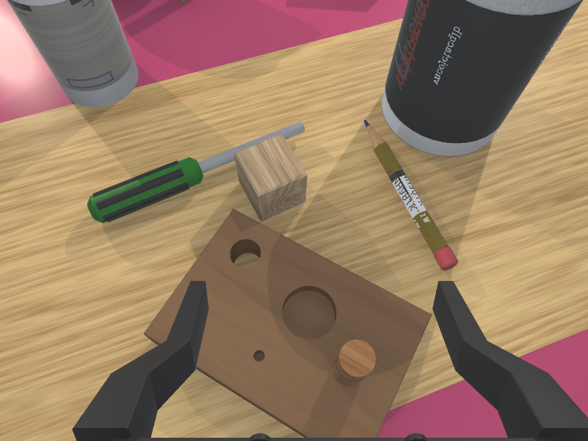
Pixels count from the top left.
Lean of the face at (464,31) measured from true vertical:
0 degrees
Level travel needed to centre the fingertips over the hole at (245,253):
5 cm
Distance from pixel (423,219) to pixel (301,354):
10 cm
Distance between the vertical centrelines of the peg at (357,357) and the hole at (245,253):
7 cm
